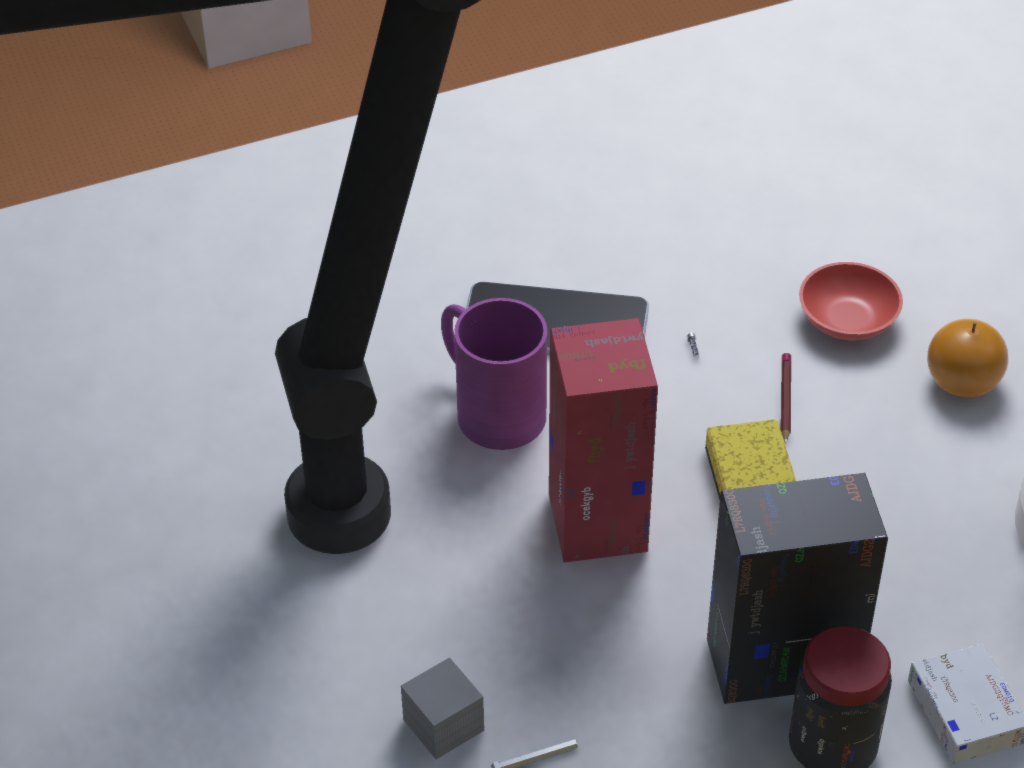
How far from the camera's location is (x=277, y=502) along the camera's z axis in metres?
1.74

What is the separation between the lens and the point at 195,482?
175.5 cm

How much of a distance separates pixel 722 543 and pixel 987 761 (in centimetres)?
25.1

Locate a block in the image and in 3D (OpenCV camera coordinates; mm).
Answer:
(442, 708), at (-49, 229, 1554)

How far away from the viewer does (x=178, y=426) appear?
179.7 cm

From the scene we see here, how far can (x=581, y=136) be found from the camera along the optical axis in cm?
204.2

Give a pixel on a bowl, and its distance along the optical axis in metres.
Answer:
(850, 300), 1.886 metres

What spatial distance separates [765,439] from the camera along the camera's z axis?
1749mm

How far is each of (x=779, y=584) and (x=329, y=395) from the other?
34.7 centimetres

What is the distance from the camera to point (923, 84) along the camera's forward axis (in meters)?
2.09

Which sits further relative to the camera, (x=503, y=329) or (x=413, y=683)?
(x=503, y=329)

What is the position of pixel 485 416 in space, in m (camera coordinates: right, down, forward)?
(-0.021, 0.026, 1.751)

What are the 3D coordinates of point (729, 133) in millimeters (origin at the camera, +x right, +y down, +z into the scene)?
(202, -233, 2044)

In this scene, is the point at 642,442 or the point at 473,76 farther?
the point at 473,76

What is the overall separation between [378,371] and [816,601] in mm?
475

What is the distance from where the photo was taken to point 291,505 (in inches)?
66.69

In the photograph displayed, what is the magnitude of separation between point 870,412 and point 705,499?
0.552 feet

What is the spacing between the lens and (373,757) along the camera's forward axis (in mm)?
1576

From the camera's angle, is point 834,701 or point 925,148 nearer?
point 834,701
